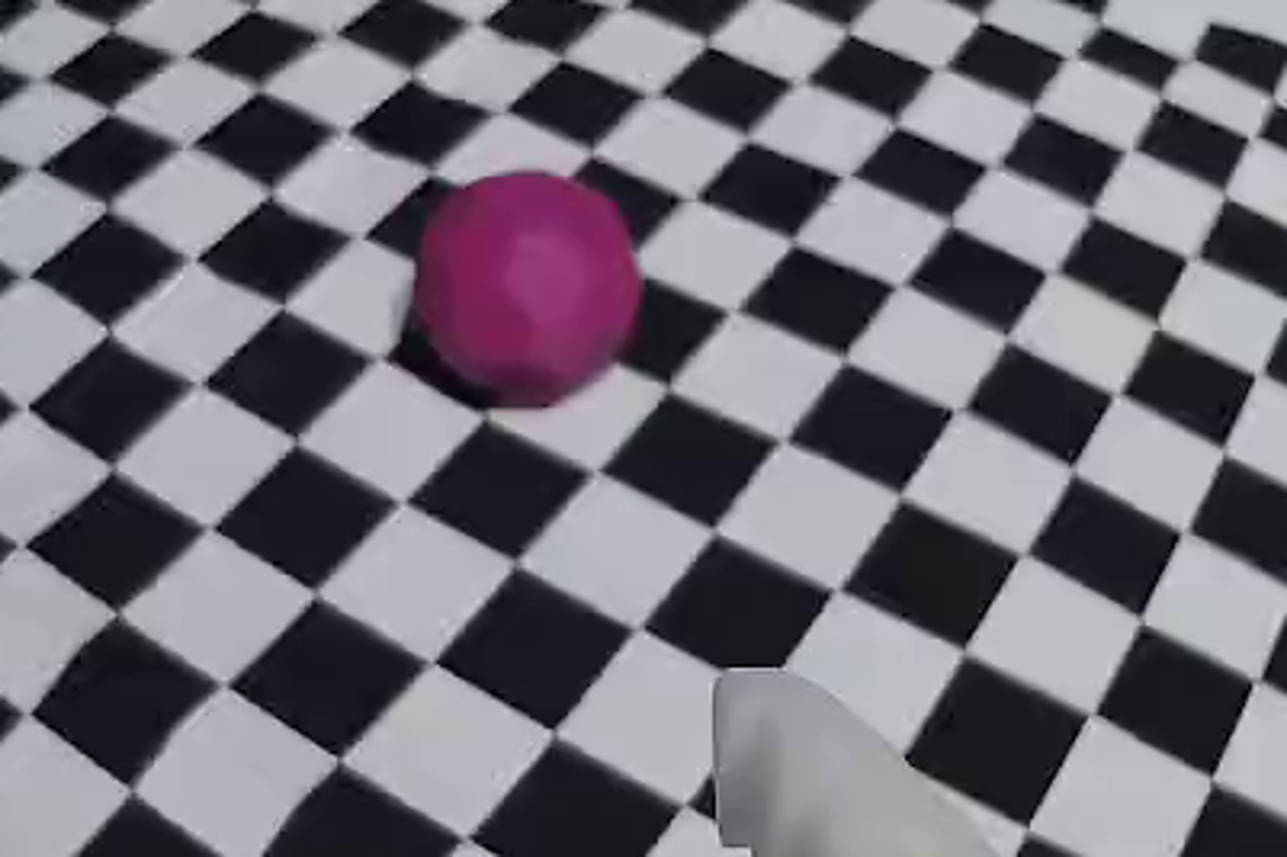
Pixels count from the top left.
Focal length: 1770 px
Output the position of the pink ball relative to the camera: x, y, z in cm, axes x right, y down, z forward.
(-0.5, -2.1, 25.0)
